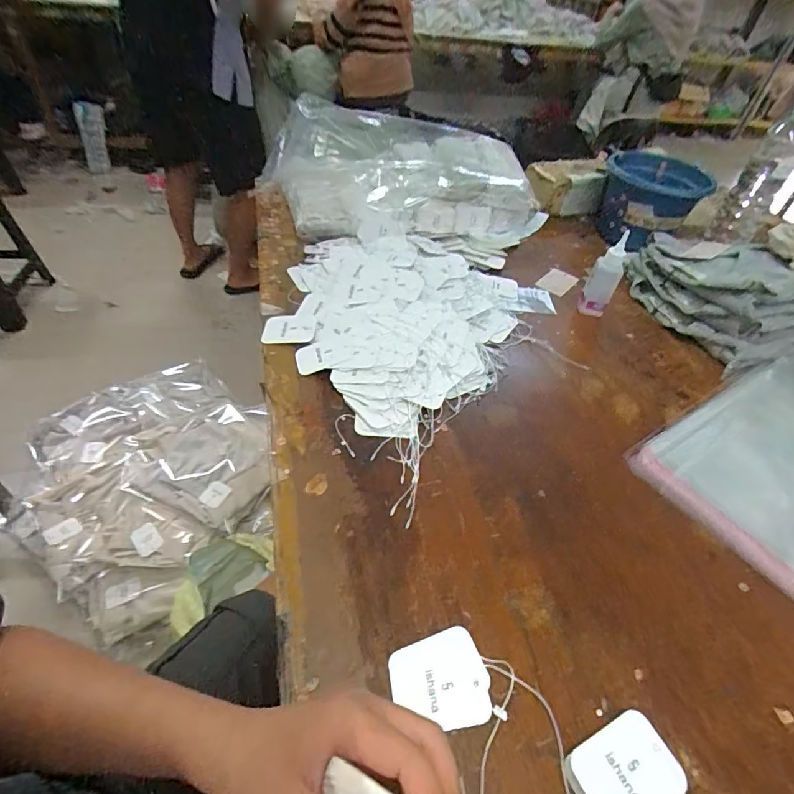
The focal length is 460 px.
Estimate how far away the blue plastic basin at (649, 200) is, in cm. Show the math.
Endpoints: (601, 191), (715, 191)
Actual size: about 21.7 cm
Size in the image = 715 - 601 = 114 px
Depth = focal length * actual size / size in the image = 460 * 21.7 / 114 = 87.6 cm
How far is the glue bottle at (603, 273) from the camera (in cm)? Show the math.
Endpoints: (628, 229), (585, 315)
Actual size: about 14.5 cm
Size in the image = sqrt((628 - 585)^2 + (315 - 229)^2) = 96 px
Depth = focal length * actual size / size in the image = 460 * 14.5 / 96 = 69.5 cm
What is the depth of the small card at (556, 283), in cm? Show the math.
Endpoints: (535, 284), (579, 280)
Actual size: about 7.6 cm
Size in the image = sqrt((579 - 535)^2 + (284 - 280)^2) = 44 px
Depth = focal length * actual size / size in the image = 460 * 7.6 / 44 = 79.5 cm
